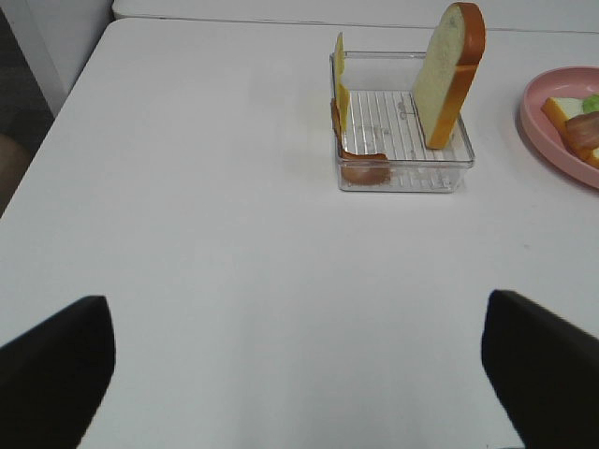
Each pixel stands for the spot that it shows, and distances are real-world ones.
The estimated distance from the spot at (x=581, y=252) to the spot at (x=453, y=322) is 16cm.
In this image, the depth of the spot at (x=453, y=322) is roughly 39cm.
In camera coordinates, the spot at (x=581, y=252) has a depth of 44cm.
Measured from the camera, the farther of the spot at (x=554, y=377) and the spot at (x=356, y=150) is the spot at (x=356, y=150).
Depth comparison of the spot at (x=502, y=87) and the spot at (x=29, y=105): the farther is the spot at (x=29, y=105).
